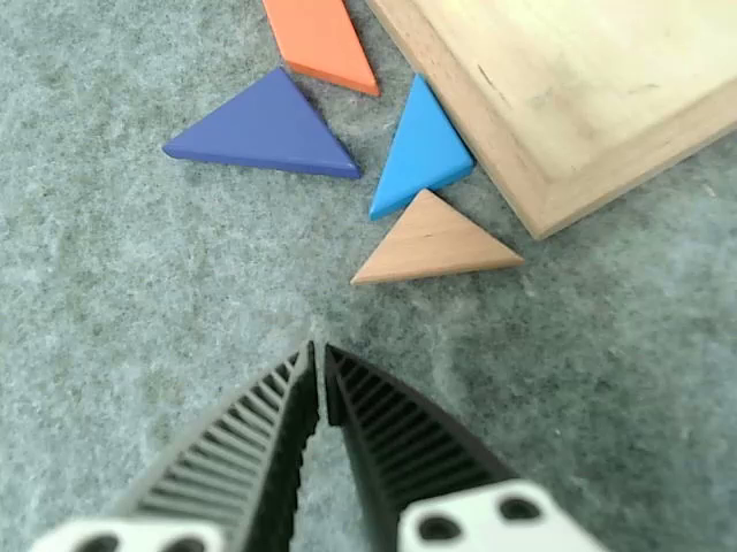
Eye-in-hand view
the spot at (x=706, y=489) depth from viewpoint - 13.0 cm
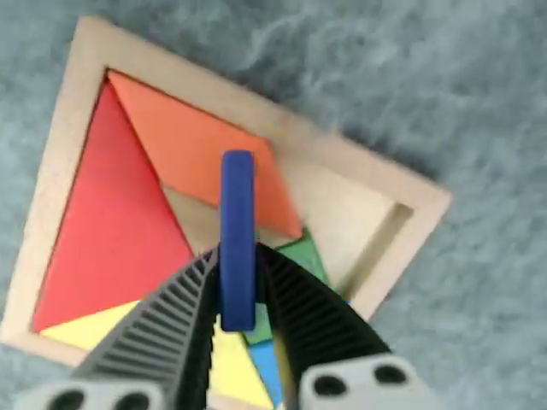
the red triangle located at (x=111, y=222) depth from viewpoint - 11.7 cm
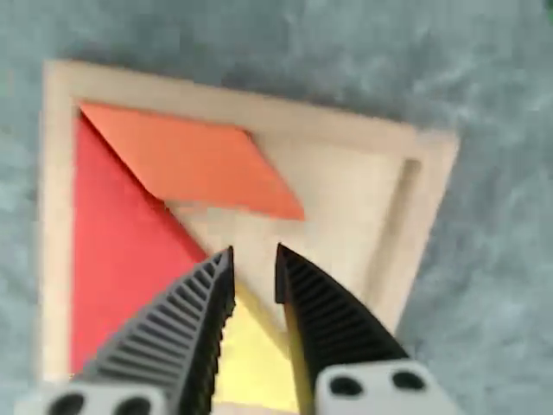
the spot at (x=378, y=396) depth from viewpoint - 7.0 cm
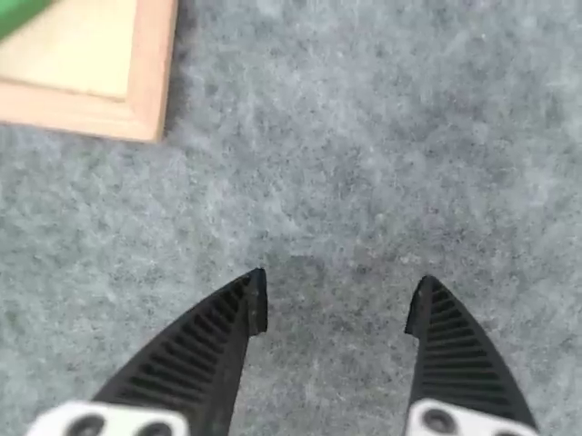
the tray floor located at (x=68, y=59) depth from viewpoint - 11.3 cm
